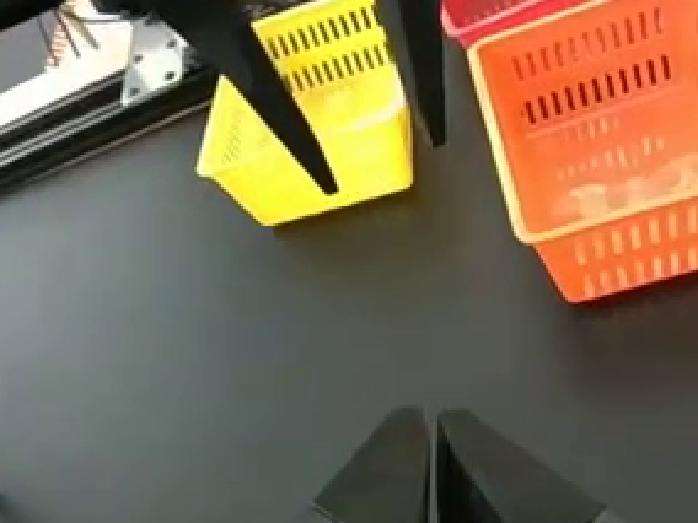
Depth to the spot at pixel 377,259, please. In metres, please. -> Approximately 0.399 m.
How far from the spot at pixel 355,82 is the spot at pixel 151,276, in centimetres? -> Around 17.8 cm, point to point.
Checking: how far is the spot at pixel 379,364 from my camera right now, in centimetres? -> Close to 35.0 cm.
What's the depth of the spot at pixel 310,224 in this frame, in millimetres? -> Somewhere near 437 mm.
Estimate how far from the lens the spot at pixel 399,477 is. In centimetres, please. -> 8.0 cm.
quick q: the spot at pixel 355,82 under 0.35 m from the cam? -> No
